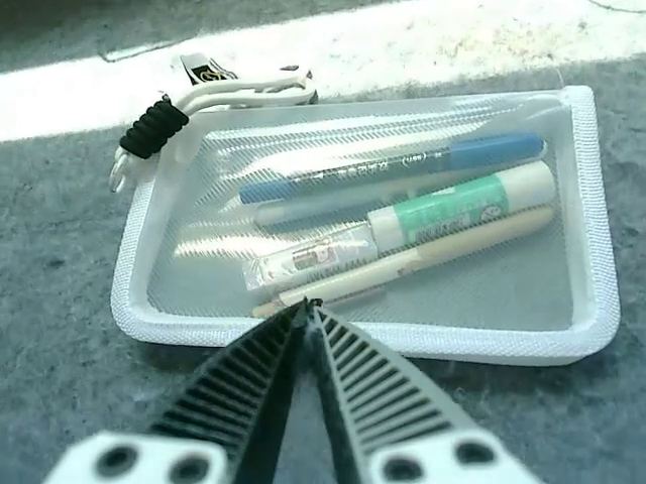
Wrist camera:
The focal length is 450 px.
which farther the pouch at (x=595, y=252) or the surface at (x=579, y=56): surface at (x=579, y=56)
distance from camera to the surface at (x=79, y=397) (cm): 20.6
the surface at (x=521, y=178) depth estimate (cm): 19.8
